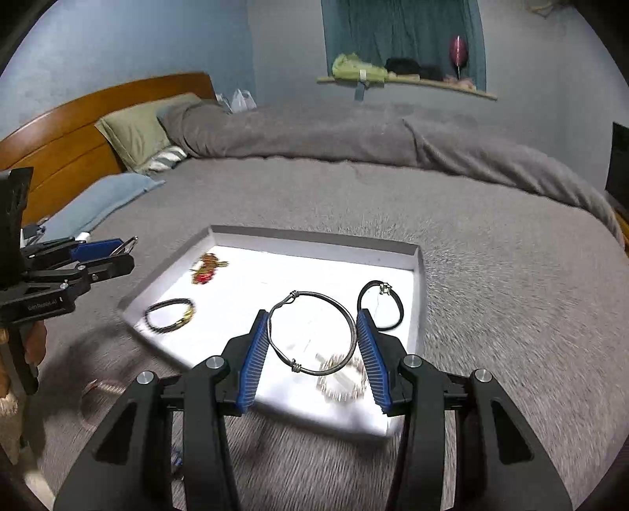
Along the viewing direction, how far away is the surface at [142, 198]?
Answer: ~62.3 centimeters.
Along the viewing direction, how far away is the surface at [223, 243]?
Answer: ~34.6 centimeters.
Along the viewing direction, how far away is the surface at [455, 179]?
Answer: ~49.4 centimeters.
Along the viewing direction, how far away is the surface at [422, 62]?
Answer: ~153.7 centimeters.
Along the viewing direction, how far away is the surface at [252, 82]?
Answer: ~186.2 centimeters.
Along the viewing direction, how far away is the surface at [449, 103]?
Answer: ~150.1 centimeters.
